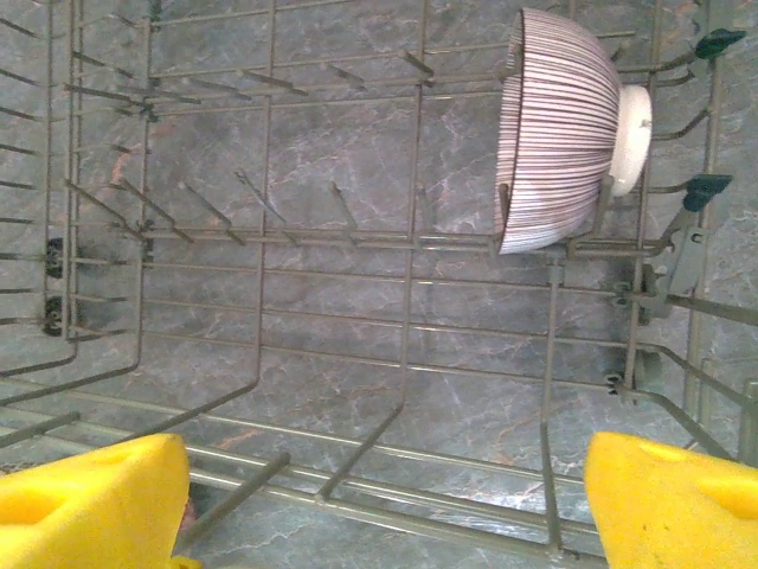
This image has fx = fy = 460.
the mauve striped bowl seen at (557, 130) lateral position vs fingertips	Right by 6 cm.
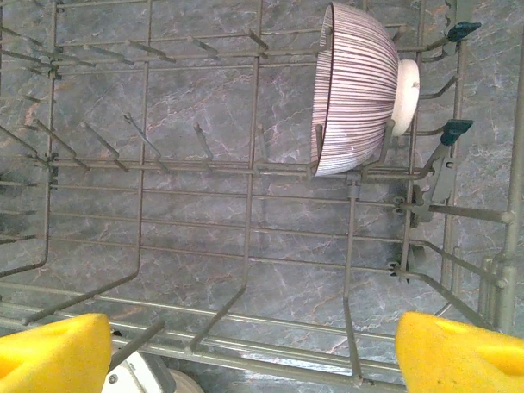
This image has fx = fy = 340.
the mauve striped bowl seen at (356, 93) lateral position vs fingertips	Right by 6 cm.
